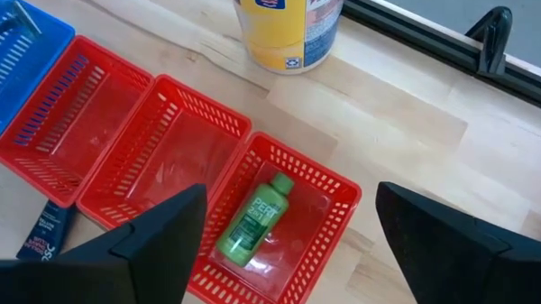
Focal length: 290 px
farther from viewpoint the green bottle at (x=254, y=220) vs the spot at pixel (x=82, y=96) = spot at pixel (x=82, y=96)
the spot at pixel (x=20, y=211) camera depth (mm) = 339
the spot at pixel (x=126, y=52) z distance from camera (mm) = 370
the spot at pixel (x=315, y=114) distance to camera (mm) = 335
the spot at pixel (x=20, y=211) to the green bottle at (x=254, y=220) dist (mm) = 281
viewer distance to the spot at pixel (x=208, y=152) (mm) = 332
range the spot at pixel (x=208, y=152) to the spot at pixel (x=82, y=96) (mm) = 169
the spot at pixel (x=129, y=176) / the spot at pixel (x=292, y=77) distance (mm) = 215
